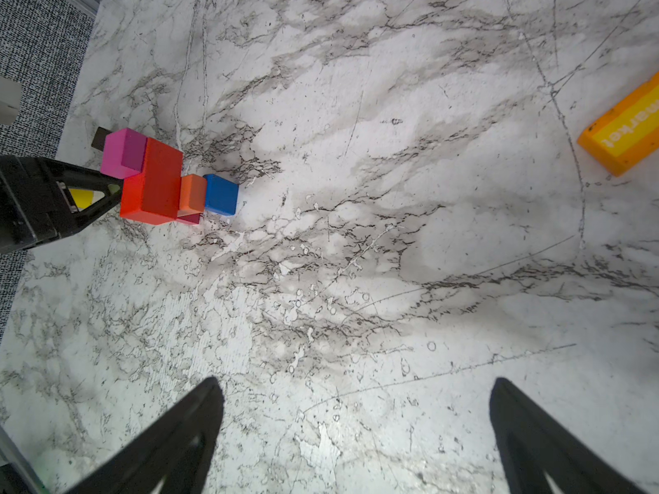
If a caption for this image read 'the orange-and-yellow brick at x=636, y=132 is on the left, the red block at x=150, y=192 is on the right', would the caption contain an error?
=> Yes
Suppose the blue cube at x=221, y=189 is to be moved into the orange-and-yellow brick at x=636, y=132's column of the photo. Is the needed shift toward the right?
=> Yes
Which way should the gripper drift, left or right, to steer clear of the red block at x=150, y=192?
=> Right
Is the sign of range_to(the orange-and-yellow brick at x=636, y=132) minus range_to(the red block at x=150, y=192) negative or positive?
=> Negative
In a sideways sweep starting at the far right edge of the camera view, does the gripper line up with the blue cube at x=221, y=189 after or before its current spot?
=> After
